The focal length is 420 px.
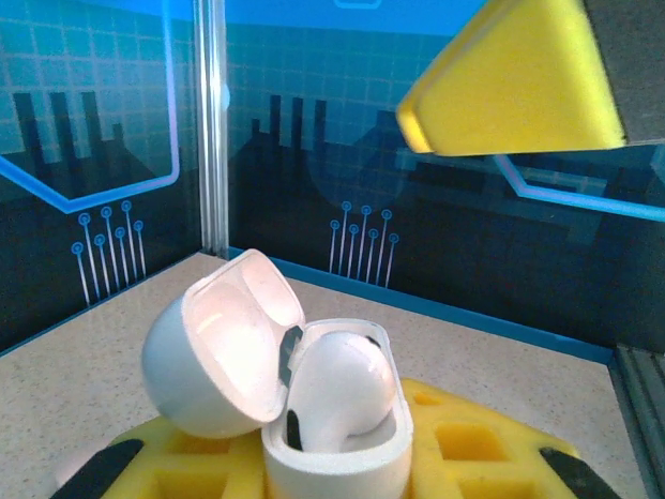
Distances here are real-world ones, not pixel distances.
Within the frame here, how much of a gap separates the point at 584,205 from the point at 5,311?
77.7 centimetres

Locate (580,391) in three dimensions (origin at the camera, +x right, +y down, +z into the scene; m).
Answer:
(0.312, 0.178, 0.519)

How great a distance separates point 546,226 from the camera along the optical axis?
1.980 ft

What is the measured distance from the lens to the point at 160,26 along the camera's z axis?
628 mm

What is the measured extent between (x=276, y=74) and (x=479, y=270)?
46.3 centimetres

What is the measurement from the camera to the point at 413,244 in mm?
698

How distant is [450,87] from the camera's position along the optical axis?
0.281ft

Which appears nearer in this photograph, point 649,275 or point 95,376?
point 95,376

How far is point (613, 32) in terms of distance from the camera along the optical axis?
0.226ft

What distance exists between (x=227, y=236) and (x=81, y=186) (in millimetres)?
309

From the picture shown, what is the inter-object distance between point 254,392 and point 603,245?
658mm

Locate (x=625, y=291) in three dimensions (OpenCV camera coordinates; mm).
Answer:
(419, 60, 588)

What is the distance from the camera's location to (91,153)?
579mm

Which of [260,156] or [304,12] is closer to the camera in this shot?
[304,12]

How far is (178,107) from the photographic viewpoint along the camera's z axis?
0.700 meters

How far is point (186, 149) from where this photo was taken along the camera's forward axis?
74.2cm

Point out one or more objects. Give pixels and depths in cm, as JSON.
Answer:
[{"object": "white case", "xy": [222, 361], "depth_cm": 5.3}]

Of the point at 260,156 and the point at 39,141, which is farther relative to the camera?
the point at 260,156
